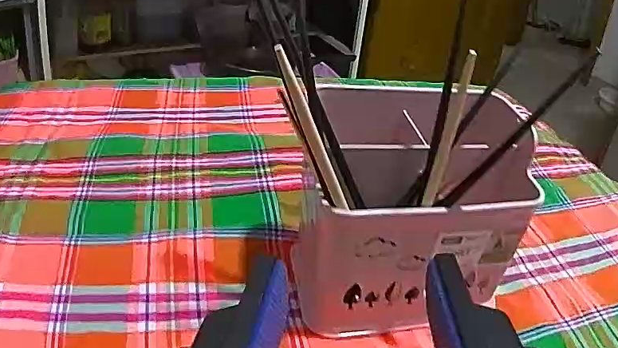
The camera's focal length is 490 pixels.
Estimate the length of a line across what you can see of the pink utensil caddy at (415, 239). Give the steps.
Physical size ≈ 17.1 cm
Endpoints: (412, 326), (423, 88)
Size in the image = sqrt((423 - 412)^2 + (326 - 88)^2) = 238 px
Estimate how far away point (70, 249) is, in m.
0.323
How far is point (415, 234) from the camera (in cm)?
28.5
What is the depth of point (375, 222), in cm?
27.2
